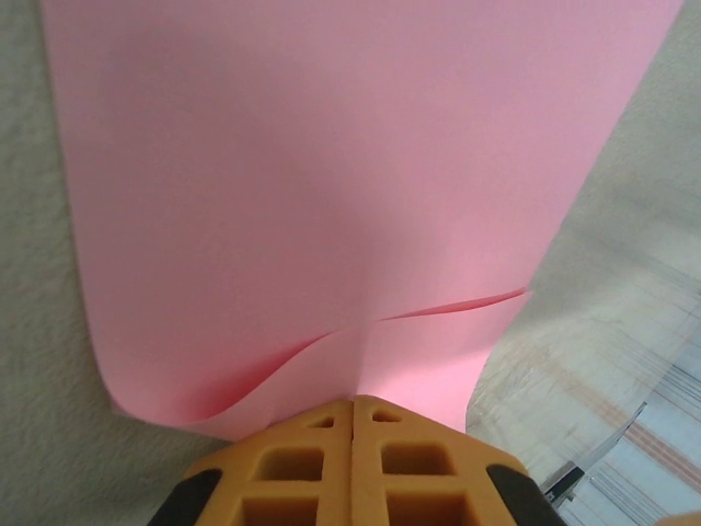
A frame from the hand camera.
Q: Out of pixel (221, 445) and pixel (43, 39), which one is the farther away?
A: Pixel (221, 445).
Q: How far does the camera sit from pixel (94, 495) in meters?
A: Roughly 0.063m.
Q: If you measured straight from pixel (495, 148) to pixel (204, 388) with a ruler, what would you get in meters?
A: Roughly 0.066m.
Q: What's the distance from my viewpoint to pixel (332, 420) in meters?
A: Roughly 0.080m.
Q: Estimate the distance between the camera and pixel (388, 270). Use meters.
A: Roughly 0.078m.
Q: Camera-to-pixel (204, 388) range in meters?
A: Roughly 0.065m.
